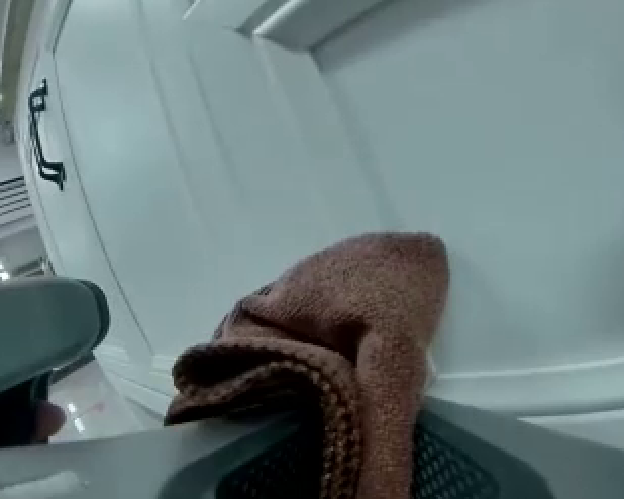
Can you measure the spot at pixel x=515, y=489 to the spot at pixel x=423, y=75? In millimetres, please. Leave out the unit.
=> 103
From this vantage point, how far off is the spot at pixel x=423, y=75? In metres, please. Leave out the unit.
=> 0.07
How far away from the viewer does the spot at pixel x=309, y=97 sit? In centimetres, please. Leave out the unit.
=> 10
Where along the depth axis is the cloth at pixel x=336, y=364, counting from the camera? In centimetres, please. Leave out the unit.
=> 8
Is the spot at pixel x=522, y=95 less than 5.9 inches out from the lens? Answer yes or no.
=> Yes.
